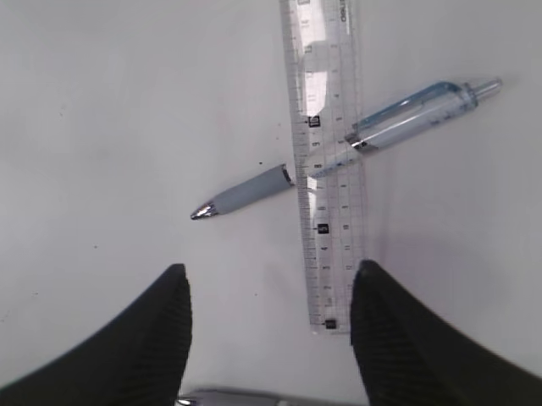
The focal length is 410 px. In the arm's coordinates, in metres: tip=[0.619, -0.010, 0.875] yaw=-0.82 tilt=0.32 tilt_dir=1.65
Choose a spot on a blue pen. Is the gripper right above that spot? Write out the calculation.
Blue pen: at (445, 101)
Spot straight below the gripper: (308, 204)
Offset right in the picture ≈ 0.056 m
Offset up in the picture ≈ 0.048 m
Picture right, in the arm's axes = (cos(yaw), sin(yaw)) = (cos(-0.82), sin(-0.82)) = (0.682, -0.731)
Picture up, in the arm's axes = (-sin(yaw), cos(yaw)) = (0.731, 0.682)
Move = offset right * picture right + offset up * picture up = 0.056 * (0.682, -0.731) + 0.048 * (0.731, 0.682) = (0.073, -0.008) m
Target = tip + move = (0.619, -0.010) + (0.073, -0.008) = (0.692, -0.018) m
Length of the move = sqrt(0.073^2 + (-0.008)^2) = 0.073 m
Lined up (within 0.02 m)? 0.073 >= 0.02, so no
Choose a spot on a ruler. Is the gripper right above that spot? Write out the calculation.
Ruler: at (318, 27)
Spot straight below the gripper: (308, 204)
Offset right in the picture ≈ 0.002 m
Offset up in the picture ≈ 0.079 m
Picture right, in the arm's axes = (cos(yaw), sin(yaw)) = (cos(-0.82), sin(-0.82)) = (0.682, -0.731)
Picture up, in the arm's axes = (-sin(yaw), cos(yaw)) = (0.731, 0.682)
Move = offset right * picture right + offset up * picture up = 0.002 * (0.682, -0.731) + 0.079 * (0.731, 0.682) = (0.059, 0.052) m
Target = tip + move = (0.619, -0.010) + (0.059, 0.052) = (0.678, 0.042) m
Length of the move = sqrt(0.059^2 + 0.052^2) = 0.079 m
Lined up (within 0.02 m)? 0.079 >= 0.02, so no
